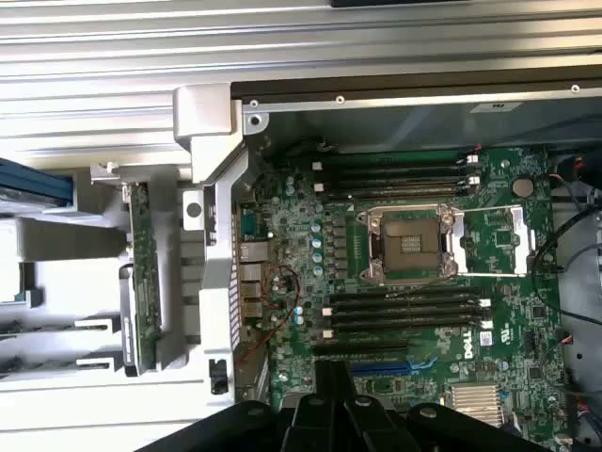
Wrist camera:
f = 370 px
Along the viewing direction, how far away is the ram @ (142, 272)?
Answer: Estimated at 31.3 centimeters.
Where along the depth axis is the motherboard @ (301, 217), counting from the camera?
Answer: It's roughly 36.3 centimeters from the lens.
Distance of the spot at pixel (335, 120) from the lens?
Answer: It's 24.6 centimeters away.
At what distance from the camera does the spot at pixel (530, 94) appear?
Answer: 21.6 centimeters, roughly.
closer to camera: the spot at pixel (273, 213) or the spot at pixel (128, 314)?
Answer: the spot at pixel (128, 314)
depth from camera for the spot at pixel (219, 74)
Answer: The depth is 39.0 centimeters.
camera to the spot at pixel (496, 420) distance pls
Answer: That's 34.7 centimeters.
